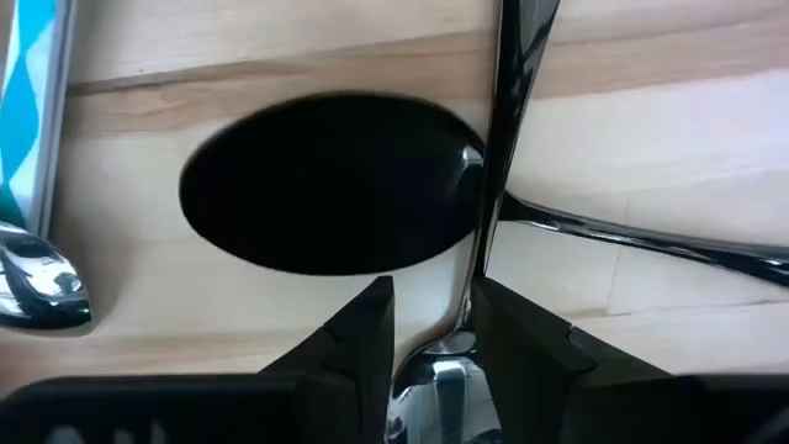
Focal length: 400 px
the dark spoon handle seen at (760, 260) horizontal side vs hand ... Right
